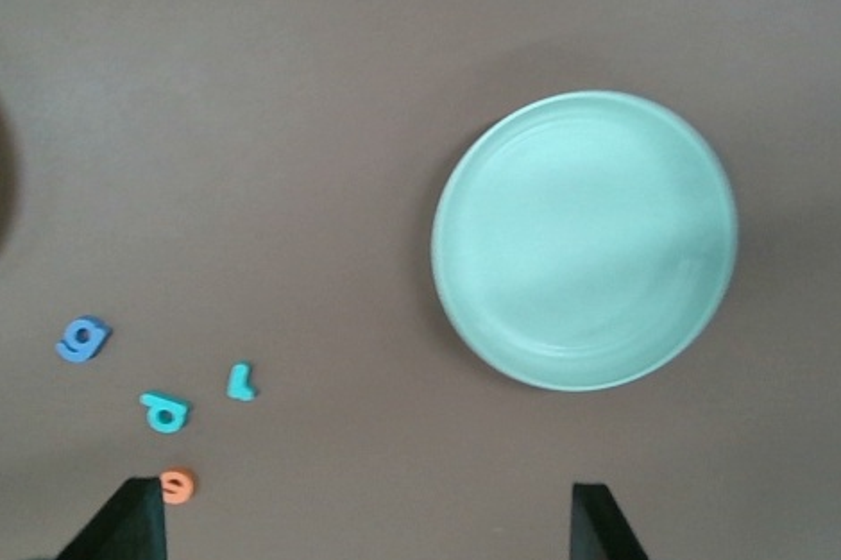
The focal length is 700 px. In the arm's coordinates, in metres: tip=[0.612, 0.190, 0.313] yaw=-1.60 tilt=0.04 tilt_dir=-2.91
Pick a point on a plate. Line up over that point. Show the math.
Plate: pixel (584, 235)
Where the gripper would land: (394, 262)
Gap right in the picture ≈ 0.129 m
Gap up in the picture ≈ 0.018 m
Picture right, in the arm's axes = (cos(yaw), sin(yaw)) = (cos(-1.60), sin(-1.60)) = (-0.029, -1.000)
Picture up, in the arm's axes = (-sin(yaw), cos(yaw)) = (1.000, -0.029)
Move = gap right · picture right + gap up · picture up = 0.129 · (-0.029, -1.000) + 0.018 · (1.000, -0.029) = (0.014, -0.130) m
Goal = tip + move = (0.612, 0.190) + (0.014, -0.130) = (0.626, 0.060) m
Length of the move = √(0.014² + (-0.130)²) = 0.131 m
Already lined up (within 0.02 m)? 0.131 ≥ 0.02, so no
